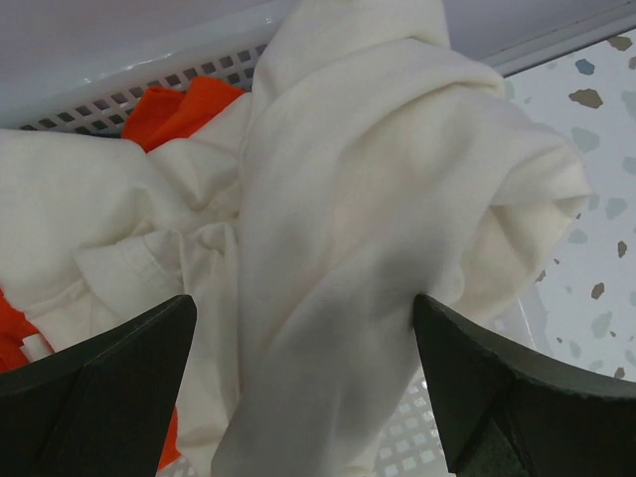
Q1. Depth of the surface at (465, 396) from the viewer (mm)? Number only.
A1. 97

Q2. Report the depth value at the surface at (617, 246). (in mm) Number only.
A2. 300

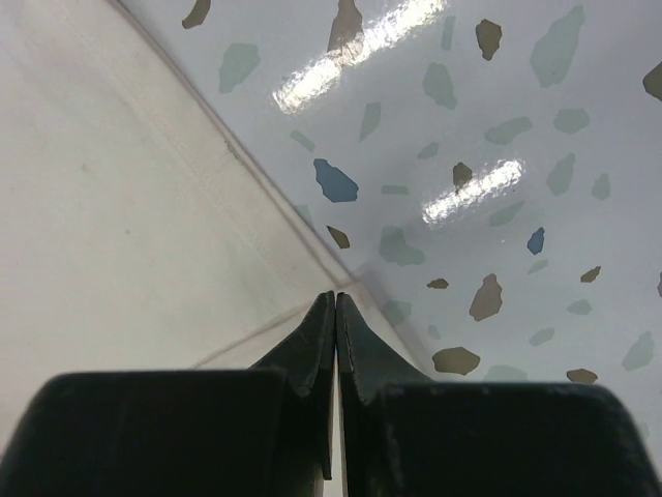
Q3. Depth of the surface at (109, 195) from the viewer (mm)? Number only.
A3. 173

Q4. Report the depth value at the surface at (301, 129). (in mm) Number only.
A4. 156

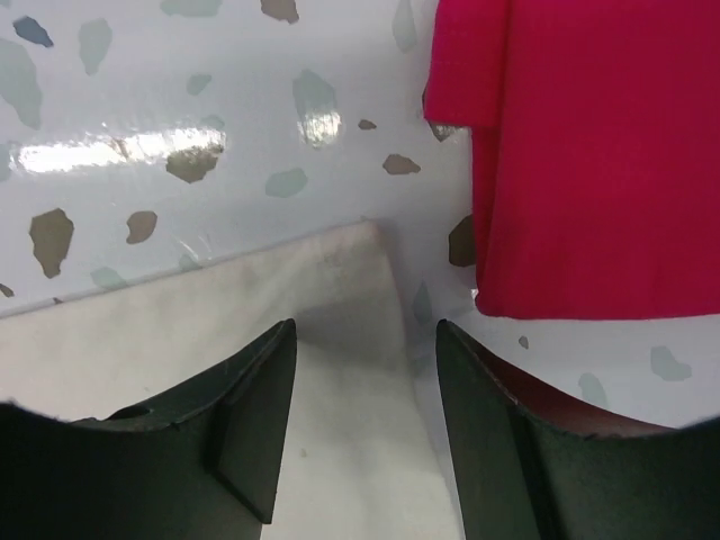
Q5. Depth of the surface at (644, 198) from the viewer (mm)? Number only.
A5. 112

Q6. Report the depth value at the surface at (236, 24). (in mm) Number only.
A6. 126

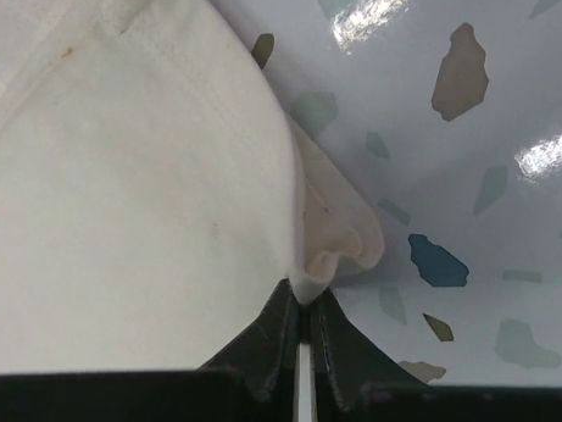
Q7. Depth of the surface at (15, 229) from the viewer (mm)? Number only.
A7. 186

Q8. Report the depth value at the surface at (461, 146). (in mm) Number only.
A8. 124

